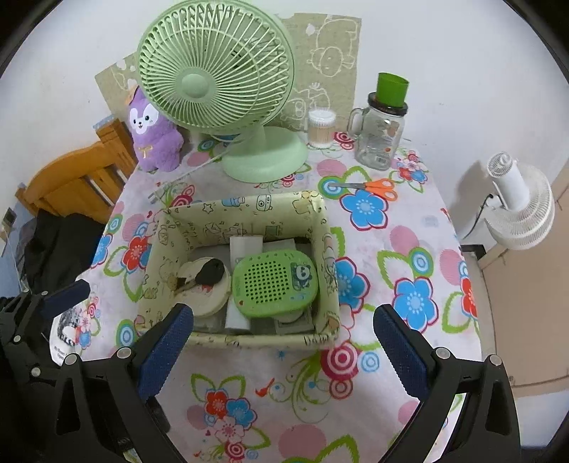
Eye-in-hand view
Operator: Need to know if pixel (437,121) is further from the camera than pixel (343,410). Reply YES or NO.
Robot: YES.
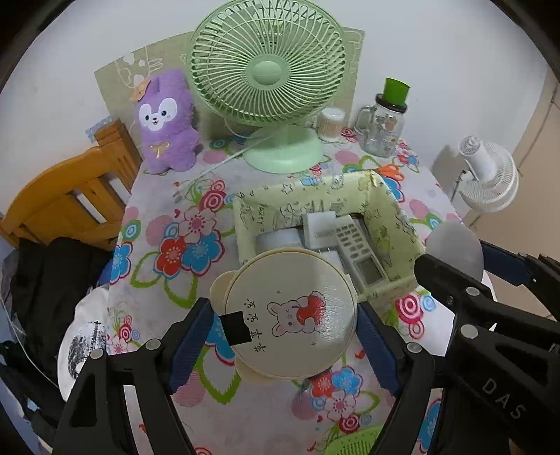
Operator: Need to know if pixel (279,123) is further from the camera than pixel (452,289). Reply YES or NO.
Robot: YES.
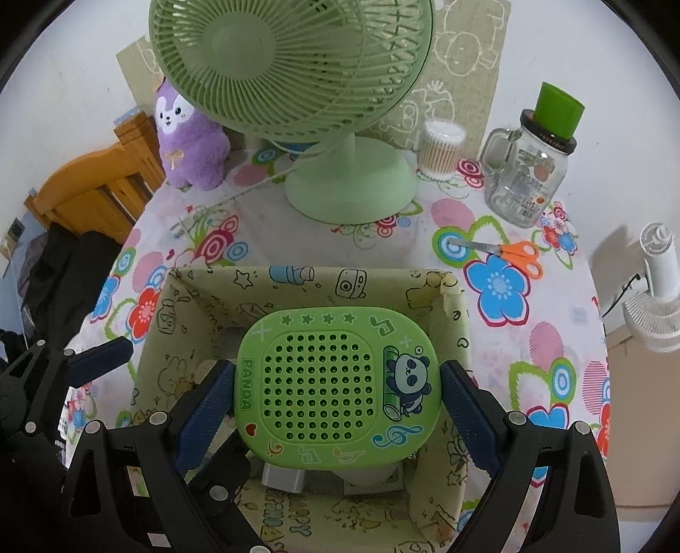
Operator: Need to know if pixel (317,105) is further from the camera than pixel (246,435). Reply YES or NO.
Robot: YES.
